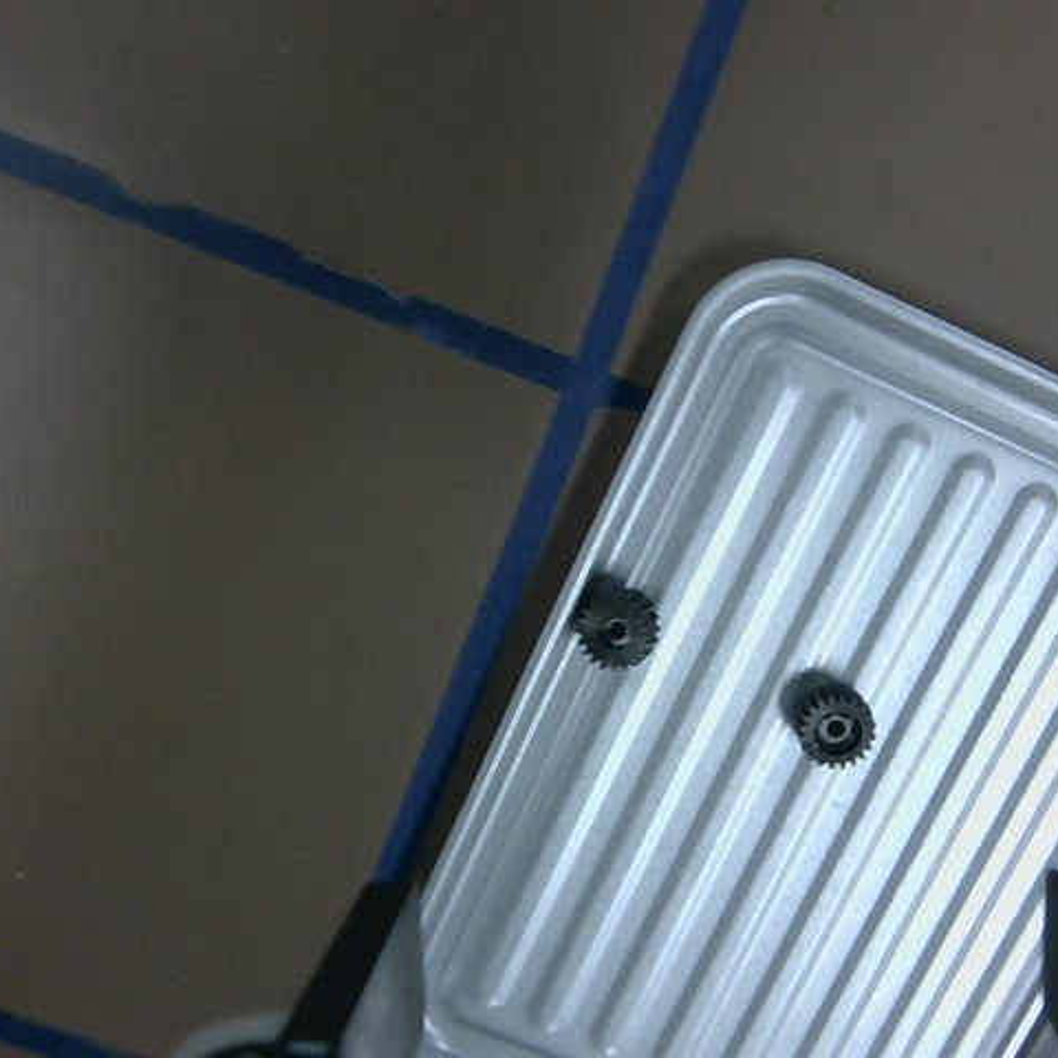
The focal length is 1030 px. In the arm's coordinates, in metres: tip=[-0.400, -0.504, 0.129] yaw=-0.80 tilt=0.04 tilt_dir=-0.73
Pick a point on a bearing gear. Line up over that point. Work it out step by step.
Bearing gear: pixel (613, 622)
Going straight down, the gripper lands at: (676, 681)
Error right in the image ≈ -0.017 m
Error up in the image ≈ 0.020 m
Image right, in the arm's axes = (cos(yaw), sin(yaw)) = (cos(-0.80), sin(-0.80)) = (0.697, -0.717)
Image up, in the arm's axes = (-sin(yaw), cos(yaw)) = (0.717, 0.697)
Move = error right × image right + error up × image up = -0.017 × (0.697, -0.717) + 0.020 × (0.717, 0.697) = (0.002, 0.026) m
Target = tip + move = (-0.400, -0.504) + (0.002, 0.026) = (-0.398, -0.478) m
Distance to move = √(0.002² + 0.026²) = 0.026 m
Lined up before moving (within 0.02 m)? 0.026 ≥ 0.02, so no
